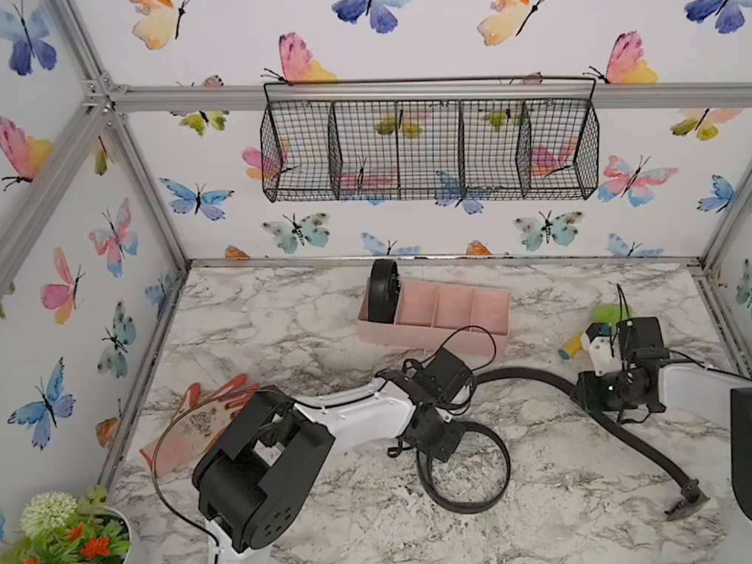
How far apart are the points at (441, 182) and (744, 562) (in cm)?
81.5
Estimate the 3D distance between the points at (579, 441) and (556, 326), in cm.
25.2
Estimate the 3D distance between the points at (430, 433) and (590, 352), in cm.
32.1
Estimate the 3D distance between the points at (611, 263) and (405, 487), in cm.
68.9
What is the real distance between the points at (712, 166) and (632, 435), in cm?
54.8
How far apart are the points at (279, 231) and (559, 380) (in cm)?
67.2
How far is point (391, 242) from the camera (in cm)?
126.4
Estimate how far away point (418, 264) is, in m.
1.256
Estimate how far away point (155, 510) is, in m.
0.889
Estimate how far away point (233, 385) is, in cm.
100.8
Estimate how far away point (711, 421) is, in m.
0.624
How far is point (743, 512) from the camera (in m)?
0.540
